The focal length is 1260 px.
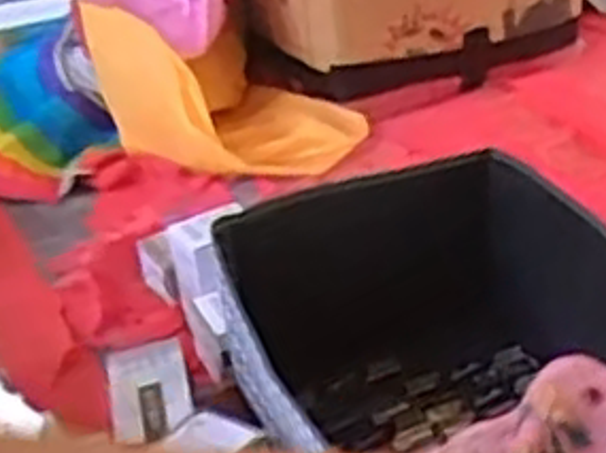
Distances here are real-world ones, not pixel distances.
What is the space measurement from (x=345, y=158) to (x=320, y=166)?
0.037 meters

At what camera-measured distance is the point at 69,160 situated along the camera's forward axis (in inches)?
63.11

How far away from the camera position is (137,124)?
1457 mm

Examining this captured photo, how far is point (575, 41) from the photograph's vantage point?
5.778 feet

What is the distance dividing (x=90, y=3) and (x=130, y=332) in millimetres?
468

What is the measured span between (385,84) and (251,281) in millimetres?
594

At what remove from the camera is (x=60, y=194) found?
1.544 metres

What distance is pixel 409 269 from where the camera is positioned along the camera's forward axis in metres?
1.183

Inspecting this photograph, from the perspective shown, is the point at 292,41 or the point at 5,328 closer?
the point at 5,328

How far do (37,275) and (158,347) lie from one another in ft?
0.929

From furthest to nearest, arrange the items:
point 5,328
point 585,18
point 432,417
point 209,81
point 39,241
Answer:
point 585,18 → point 209,81 → point 39,241 → point 5,328 → point 432,417

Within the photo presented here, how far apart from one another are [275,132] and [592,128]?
406 millimetres

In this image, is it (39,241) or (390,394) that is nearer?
(390,394)

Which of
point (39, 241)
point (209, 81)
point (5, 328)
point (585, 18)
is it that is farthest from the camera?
point (585, 18)

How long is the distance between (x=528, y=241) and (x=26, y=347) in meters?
0.500

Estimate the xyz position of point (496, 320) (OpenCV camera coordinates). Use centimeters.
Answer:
(18.9, 9.2, 121.8)

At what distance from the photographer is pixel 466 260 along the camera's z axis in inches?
47.25

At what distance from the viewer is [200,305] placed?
48.10 inches

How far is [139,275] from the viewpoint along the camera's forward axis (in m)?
1.383

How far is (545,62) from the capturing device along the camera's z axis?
1.720 m

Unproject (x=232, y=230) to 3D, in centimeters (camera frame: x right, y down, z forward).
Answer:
(-6.0, 0.4, 110.3)

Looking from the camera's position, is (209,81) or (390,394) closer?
(390,394)

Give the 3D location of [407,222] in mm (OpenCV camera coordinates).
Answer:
(98, -4, 1172)
